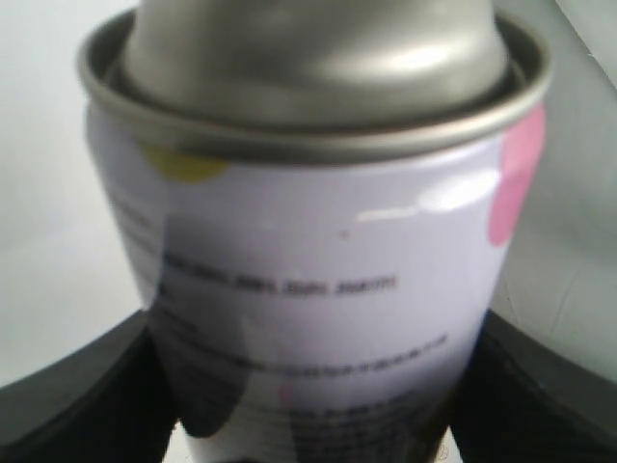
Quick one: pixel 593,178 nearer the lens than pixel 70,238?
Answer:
No.
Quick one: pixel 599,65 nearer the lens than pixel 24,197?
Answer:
No.
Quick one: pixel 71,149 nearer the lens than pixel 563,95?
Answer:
Yes.
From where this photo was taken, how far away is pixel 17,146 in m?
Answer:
0.186 m.
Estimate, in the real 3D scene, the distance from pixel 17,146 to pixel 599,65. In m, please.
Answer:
0.657 m.
